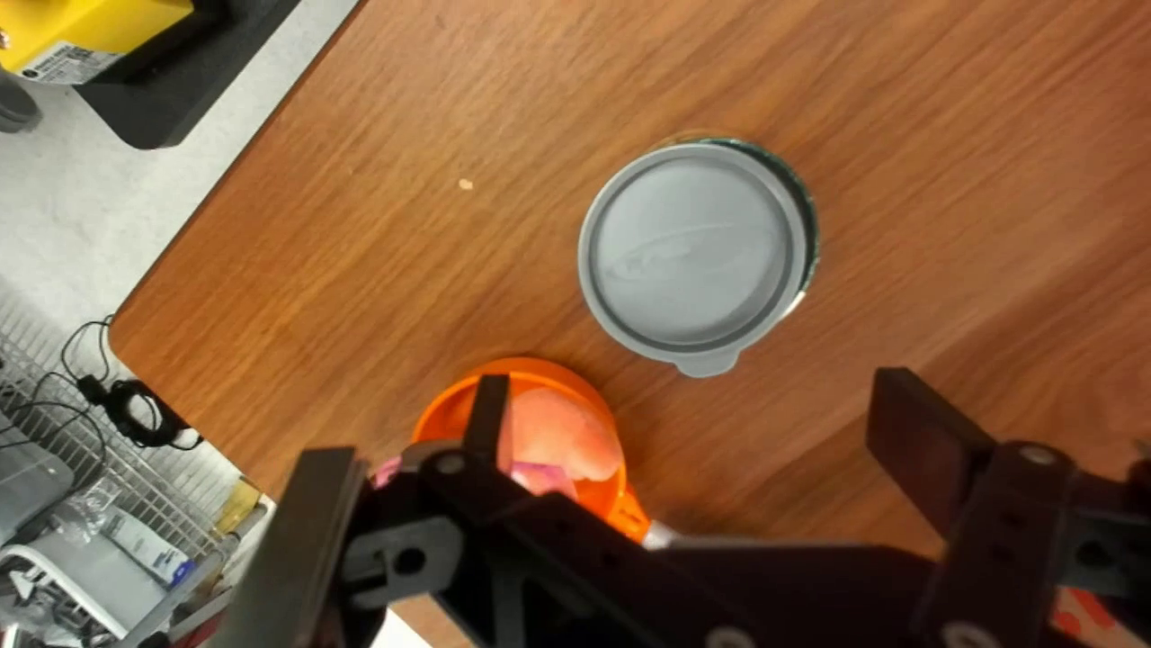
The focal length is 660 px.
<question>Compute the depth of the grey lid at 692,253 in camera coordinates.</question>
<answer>The grey lid at 692,253 sits about 20.1 cm away.</answer>
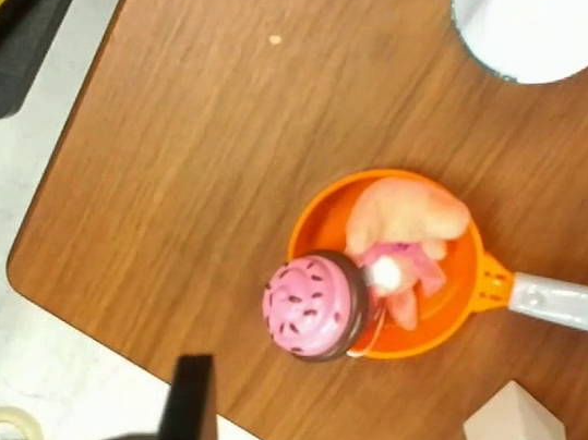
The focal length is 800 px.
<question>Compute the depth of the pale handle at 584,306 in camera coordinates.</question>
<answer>The pale handle at 584,306 sits about 34.0 cm away.</answer>
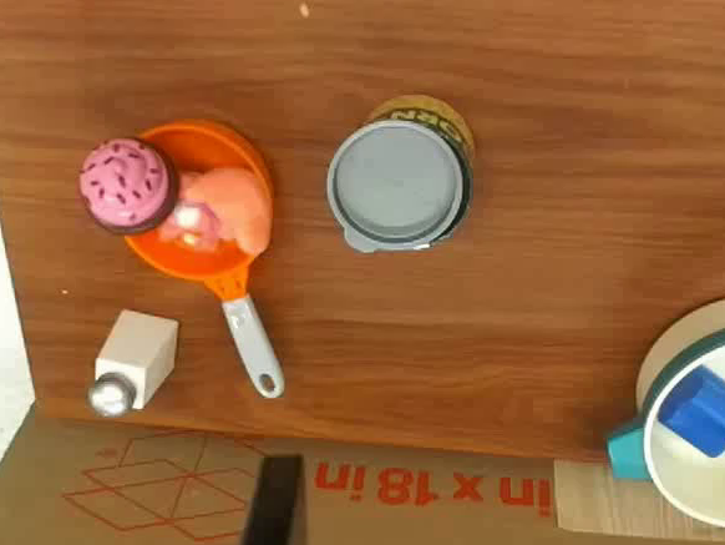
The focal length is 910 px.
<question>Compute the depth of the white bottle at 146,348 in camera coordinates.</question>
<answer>The white bottle at 146,348 sits about 53.1 cm away.</answer>
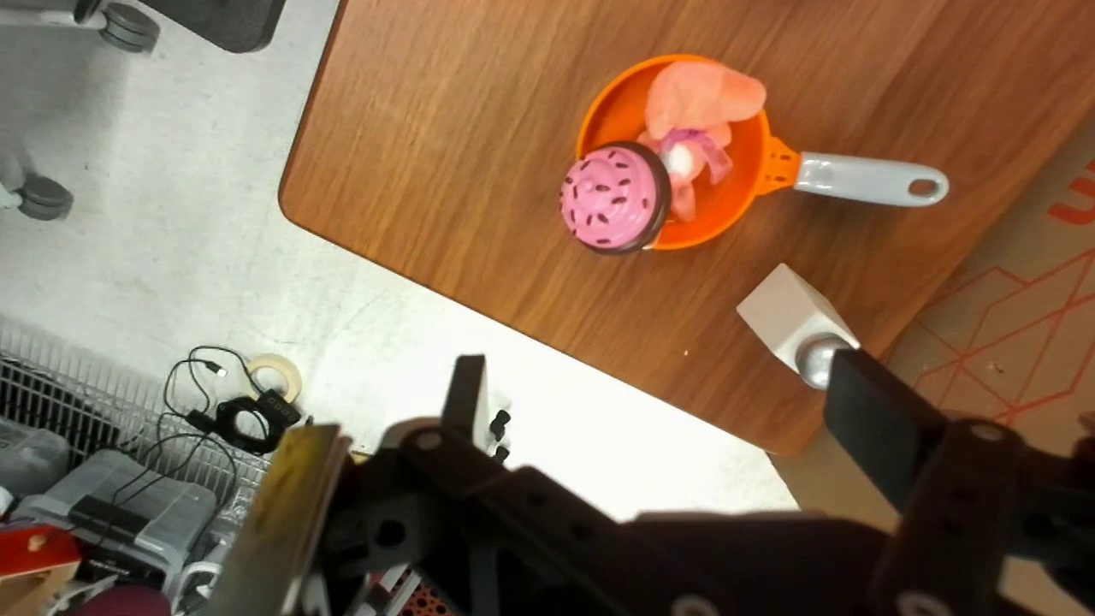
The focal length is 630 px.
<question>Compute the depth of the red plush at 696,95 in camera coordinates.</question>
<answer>The red plush at 696,95 sits about 26.2 cm away.</answer>
